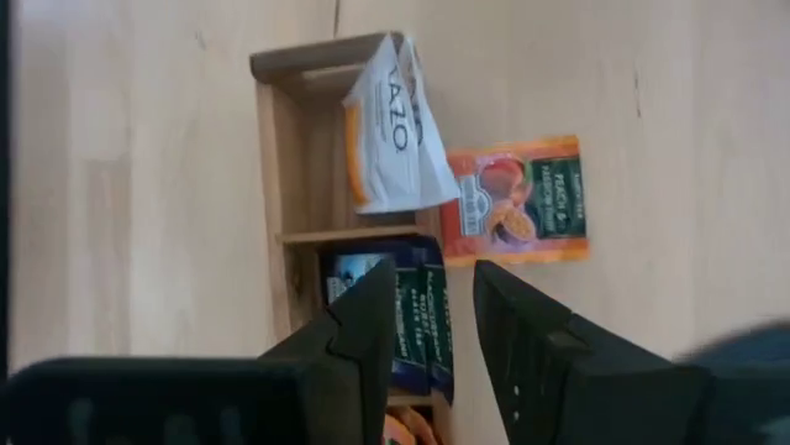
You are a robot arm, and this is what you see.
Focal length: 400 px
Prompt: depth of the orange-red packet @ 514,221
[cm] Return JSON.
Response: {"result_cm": 21.5}

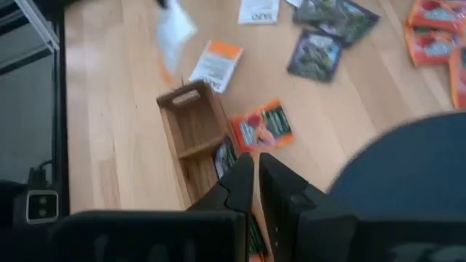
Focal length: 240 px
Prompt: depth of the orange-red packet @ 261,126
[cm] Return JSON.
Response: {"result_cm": 33.2}

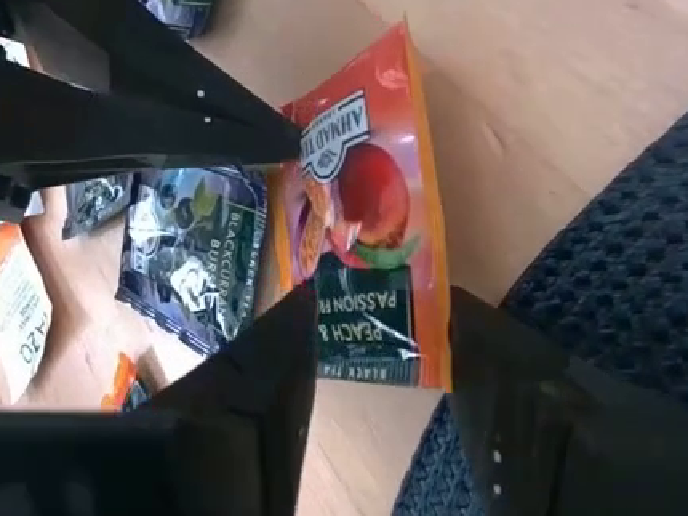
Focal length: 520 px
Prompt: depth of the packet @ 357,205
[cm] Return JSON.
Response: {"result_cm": 12.9}

